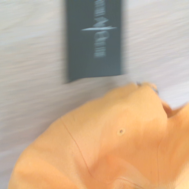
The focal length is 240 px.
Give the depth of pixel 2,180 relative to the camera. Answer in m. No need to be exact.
0.24 m.

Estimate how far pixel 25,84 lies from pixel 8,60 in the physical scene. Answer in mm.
28 mm.

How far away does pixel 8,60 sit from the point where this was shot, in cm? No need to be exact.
24 cm.

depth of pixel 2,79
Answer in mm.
236 mm.

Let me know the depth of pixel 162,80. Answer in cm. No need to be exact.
26 cm.

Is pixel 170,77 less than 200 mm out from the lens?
No.

